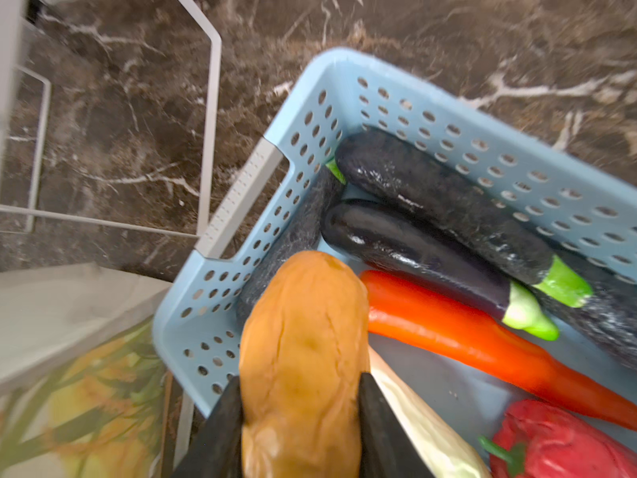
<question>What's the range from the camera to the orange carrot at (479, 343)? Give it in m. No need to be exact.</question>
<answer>0.18</answer>
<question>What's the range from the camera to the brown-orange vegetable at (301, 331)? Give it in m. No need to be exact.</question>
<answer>0.08</answer>
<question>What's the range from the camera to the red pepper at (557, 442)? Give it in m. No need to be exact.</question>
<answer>0.14</answer>
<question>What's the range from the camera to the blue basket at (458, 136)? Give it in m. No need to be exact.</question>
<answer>0.15</answer>
